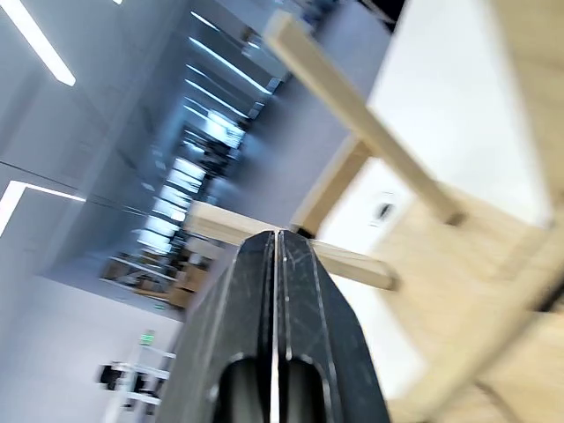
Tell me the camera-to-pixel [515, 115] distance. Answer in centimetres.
About 26.3 centimetres.

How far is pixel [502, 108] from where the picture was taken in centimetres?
About 28.0 centimetres.

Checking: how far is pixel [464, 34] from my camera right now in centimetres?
About 38.4 centimetres.

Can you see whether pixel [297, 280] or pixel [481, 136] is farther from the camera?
Pixel [481, 136].

